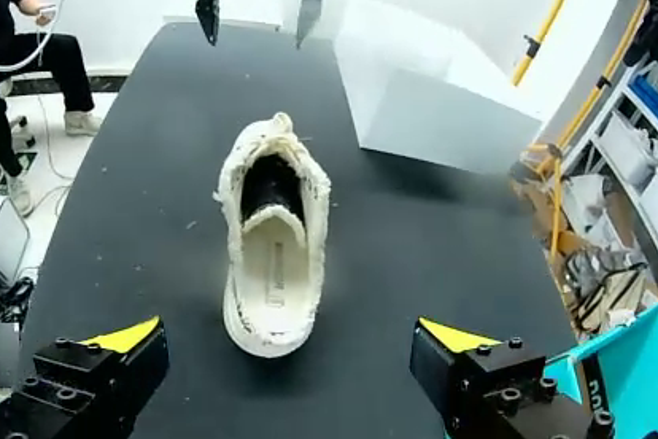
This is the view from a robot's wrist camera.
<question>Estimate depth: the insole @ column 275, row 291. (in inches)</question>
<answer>It's about 11.1in away.</answer>
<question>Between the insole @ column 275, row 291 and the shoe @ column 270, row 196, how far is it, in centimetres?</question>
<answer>About 8.2cm, straight-line.</answer>
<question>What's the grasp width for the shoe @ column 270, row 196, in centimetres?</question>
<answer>It's about 7.5cm across.</answer>
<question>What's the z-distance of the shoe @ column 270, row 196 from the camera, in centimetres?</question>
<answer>That's 28.6cm.</answer>
